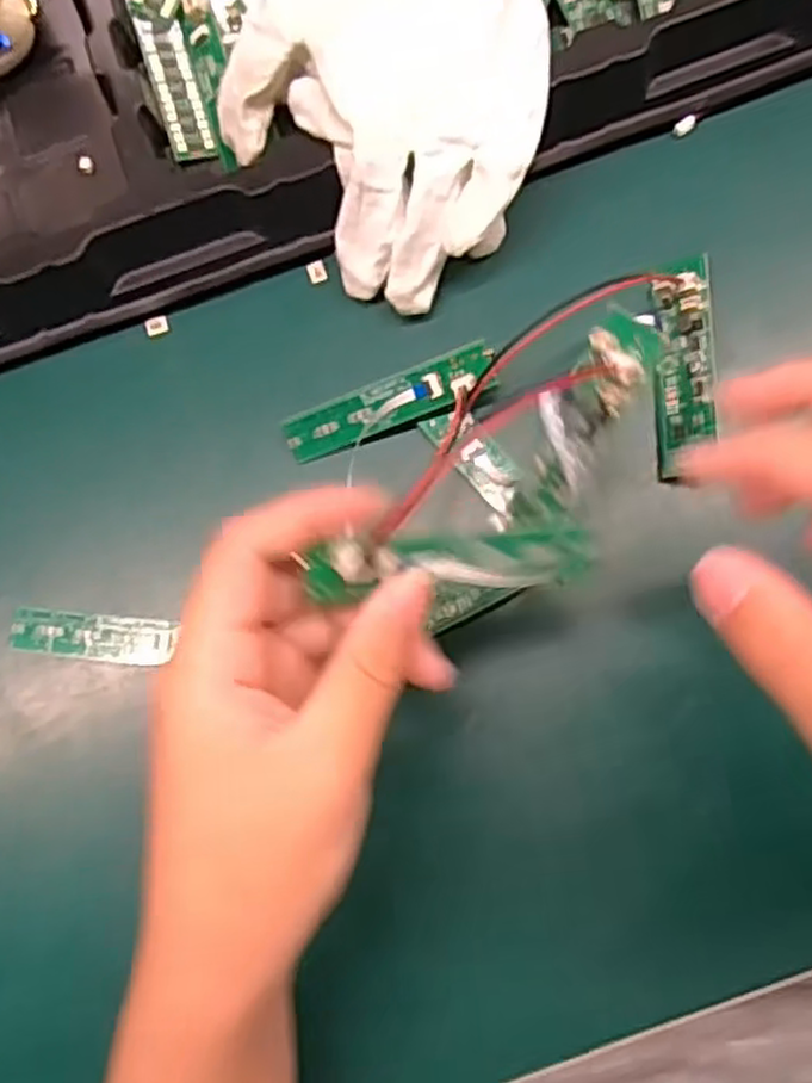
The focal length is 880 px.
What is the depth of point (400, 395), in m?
0.32
